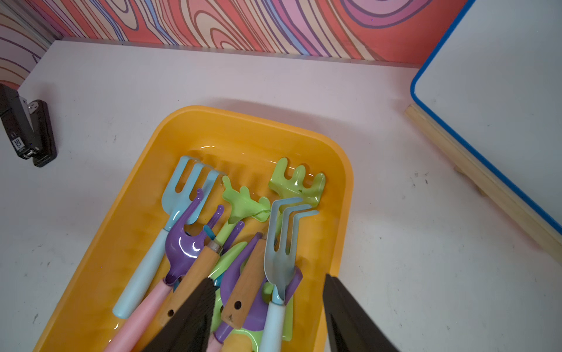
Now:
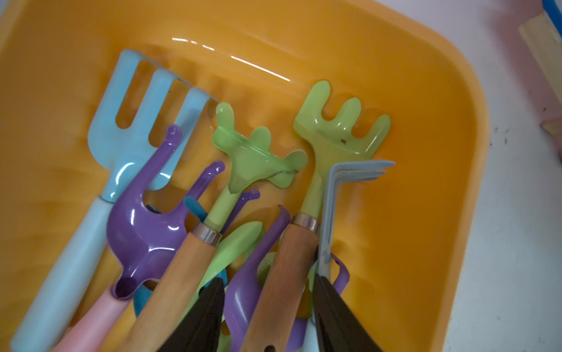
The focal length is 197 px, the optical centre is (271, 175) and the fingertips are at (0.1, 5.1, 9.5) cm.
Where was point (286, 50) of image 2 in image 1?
[259, 145]
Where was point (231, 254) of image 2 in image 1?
[230, 259]
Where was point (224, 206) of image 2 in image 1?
[225, 231]
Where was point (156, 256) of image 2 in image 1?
[188, 260]
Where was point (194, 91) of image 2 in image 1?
[212, 171]
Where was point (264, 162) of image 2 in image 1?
[248, 205]
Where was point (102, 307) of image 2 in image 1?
[159, 288]
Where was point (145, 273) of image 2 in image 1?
[181, 270]
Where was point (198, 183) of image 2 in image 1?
[211, 219]
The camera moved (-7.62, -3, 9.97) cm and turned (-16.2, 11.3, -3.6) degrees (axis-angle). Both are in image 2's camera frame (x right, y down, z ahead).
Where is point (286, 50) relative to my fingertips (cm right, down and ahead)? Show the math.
Match in image 1: (259, 145)
Lens distortion: small
Without the rotation = (259, 145) rotated by (16.2, -11.3, 3.6) degrees = (220, 79)
Parallax in x = 220 - 286 = -66 px
Pixels from centre = 220 - 271 = -51 px
Depth = (focal length × move right - pixels from centre × move ahead) / parallax = (197 × (-7.62) - (-51) × 9.97) / (-66) = (-1501.14 - (-508.47)) / (-66) = -992.67 / (-66) = 15.0 cm
Right of the camera ≈ 1.1 cm
Down from the camera ≈ -8.9 cm
From the fingertips = (right, down, depth) - fingertips = (1.1, -8.9, 15.0) - (0.1, 5.1, 9.5) = (1.0, -14.0, 5.5) cm
Would closing now pinch that exact spot? no
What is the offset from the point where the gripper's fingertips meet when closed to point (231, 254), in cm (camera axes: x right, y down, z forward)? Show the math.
Match in image 1: (230, 259)
Lens distortion: small
Without the rotation = (230, 259) rotated by (16.2, -11.3, 3.6) degrees = (188, 198)
Parallax in y = 198 - 254 = -56 px
Pixels from centre = 198 - 175 = 23 px
Depth = (focal length × move down - pixels from centre × move ahead) / parallax = (197 × (-3) - 23 × 9.97) / (-56) = (-591 - 229.31) / (-56) = -820.31 / (-56) = 14.6 cm
Right of the camera ≈ -3.0 cm
Down from the camera ≈ 5.4 cm
From the fingertips = (right, down, depth) - fingertips = (-3.0, 5.4, 14.6) - (0.1, 5.1, 9.5) = (-3.1, 0.3, 5.1) cm
Would closing now pinch that exact spot? no
